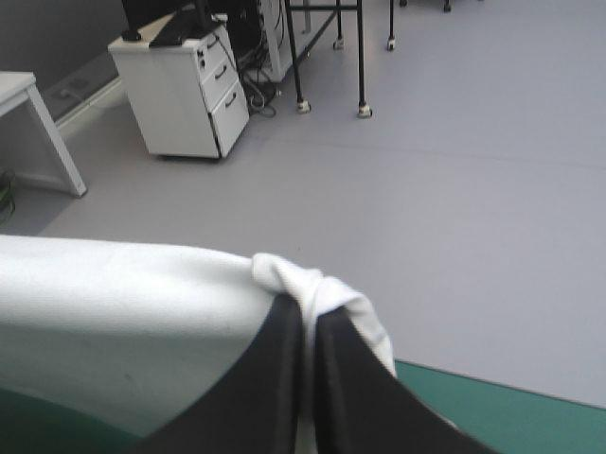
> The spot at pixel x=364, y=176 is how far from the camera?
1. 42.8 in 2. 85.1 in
2. 85.1 in
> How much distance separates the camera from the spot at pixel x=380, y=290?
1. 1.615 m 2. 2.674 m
1. 1.615 m
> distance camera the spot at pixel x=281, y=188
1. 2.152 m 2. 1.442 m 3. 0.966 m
1. 2.152 m
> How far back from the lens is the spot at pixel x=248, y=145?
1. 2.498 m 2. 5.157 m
1. 2.498 m
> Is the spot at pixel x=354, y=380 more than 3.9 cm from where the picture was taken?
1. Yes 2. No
1. Yes
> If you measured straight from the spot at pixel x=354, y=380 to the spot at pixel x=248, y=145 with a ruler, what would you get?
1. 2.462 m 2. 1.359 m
1. 2.462 m
